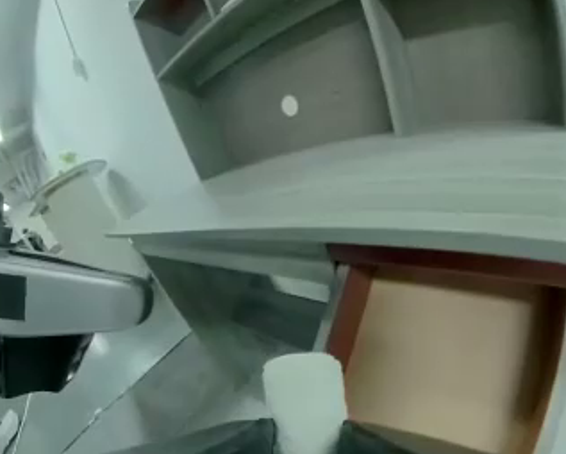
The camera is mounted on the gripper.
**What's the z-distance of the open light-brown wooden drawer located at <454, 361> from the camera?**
around 0.179 m

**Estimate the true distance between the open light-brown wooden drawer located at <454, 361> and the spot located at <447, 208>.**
around 0.142 m

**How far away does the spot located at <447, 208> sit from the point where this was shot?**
around 0.132 m

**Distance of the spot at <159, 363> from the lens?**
around 0.761 m

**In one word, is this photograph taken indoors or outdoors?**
Indoors

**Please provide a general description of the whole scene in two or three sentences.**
The photograph shows a pale grey piece of furniture with empty shelf compartments above a flat surface and an open drawer with a light-brown interior below. A white, rounded object is held by dark gripper fingers at the bottom of the view, in front of the drawer. On the left, a grey and black piece of equipment is visible, with a pale wall and floor behind it.

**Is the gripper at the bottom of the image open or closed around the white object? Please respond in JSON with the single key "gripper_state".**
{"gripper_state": "closed"}

